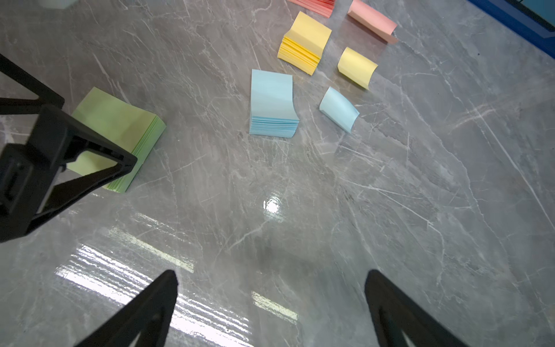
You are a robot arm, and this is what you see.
<question>Quick question: the curled yellow page at (355, 65) or the curled blue page at (336, 106), which is closer to the gripper's fingertips? Answer in JSON.</question>
<answer>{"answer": "curled blue page"}</answer>
<question>Which way — right or left — should the gripper move to back off from the green page at (116, 119)? Answer in JSON.</question>
<answer>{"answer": "right"}</answer>
<question>Considering only the vertical axis of the image, is the curled yellow page at (355, 65) down or up from the green page at (116, 119)? Answer in JSON.</question>
<answer>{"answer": "up"}</answer>
